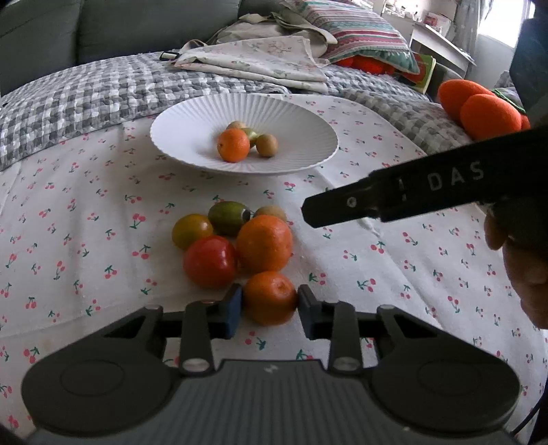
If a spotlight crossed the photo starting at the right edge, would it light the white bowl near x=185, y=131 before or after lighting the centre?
after
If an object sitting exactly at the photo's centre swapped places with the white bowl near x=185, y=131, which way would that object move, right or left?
left
